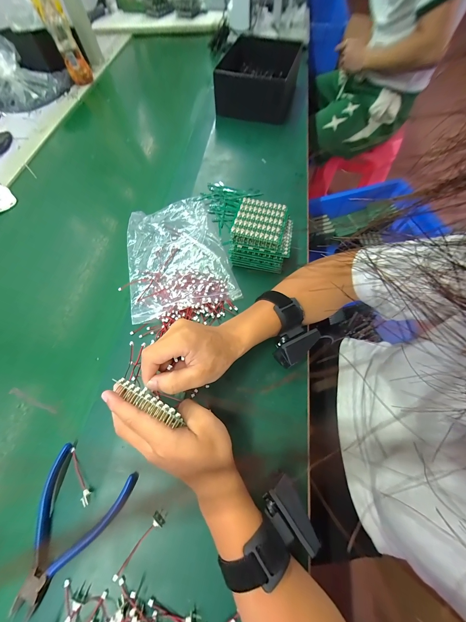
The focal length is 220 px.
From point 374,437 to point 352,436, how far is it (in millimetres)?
35

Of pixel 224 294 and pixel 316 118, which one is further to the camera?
pixel 316 118

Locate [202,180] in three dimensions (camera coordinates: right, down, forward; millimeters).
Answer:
(-69, -298, 506)

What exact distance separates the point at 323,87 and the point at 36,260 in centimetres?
144.2

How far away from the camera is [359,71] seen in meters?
0.950

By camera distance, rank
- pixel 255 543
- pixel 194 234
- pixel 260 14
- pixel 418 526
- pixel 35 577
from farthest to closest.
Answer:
pixel 260 14, pixel 194 234, pixel 418 526, pixel 35 577, pixel 255 543

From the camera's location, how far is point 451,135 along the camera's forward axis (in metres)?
1.193

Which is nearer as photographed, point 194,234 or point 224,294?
point 224,294

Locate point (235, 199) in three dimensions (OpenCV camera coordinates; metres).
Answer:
(0.005, -0.233, 0.464)

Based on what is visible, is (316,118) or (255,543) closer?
(255,543)

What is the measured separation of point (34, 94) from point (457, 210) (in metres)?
1.707

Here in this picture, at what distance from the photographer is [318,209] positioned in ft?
2.715

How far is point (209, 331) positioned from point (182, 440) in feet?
0.353

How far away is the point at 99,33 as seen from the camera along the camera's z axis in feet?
3.268

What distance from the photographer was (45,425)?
11.91 inches

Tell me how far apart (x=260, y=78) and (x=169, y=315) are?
62.0cm

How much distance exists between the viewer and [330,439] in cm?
55.6

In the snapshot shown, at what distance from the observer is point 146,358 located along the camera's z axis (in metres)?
0.213

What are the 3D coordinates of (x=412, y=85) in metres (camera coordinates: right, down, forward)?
(0.732, -0.920, 0.903)

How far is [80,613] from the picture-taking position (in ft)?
0.741

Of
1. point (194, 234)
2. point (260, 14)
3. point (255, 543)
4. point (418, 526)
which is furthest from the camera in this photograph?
point (260, 14)

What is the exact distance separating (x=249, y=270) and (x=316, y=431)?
0.458 m

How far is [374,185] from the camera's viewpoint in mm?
833
